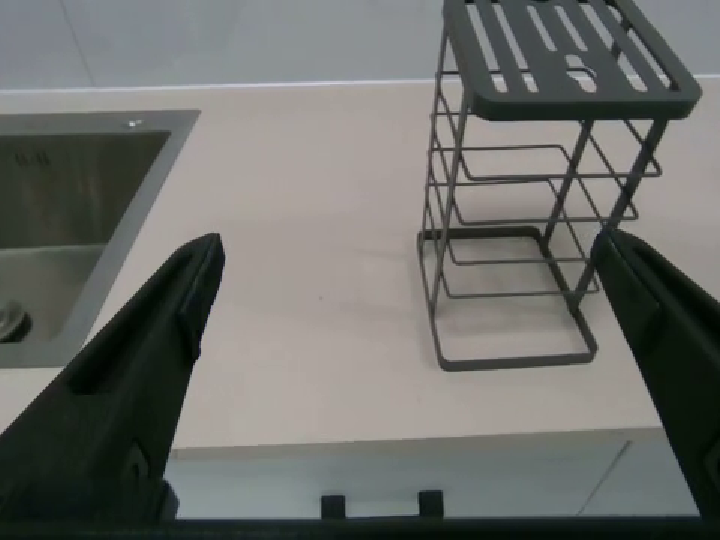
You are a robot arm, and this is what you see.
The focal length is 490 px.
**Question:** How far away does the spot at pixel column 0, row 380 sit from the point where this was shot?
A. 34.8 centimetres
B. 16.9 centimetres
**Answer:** A

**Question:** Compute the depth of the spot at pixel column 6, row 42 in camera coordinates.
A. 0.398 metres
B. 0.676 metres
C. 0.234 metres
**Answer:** B

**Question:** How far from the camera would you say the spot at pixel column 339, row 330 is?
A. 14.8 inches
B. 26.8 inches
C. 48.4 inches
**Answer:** A

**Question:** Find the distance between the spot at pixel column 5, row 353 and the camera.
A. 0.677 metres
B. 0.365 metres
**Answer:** B

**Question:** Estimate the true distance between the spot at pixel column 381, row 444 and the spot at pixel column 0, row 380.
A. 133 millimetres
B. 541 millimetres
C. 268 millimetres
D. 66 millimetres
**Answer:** C

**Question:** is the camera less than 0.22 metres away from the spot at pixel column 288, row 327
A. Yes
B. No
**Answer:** B

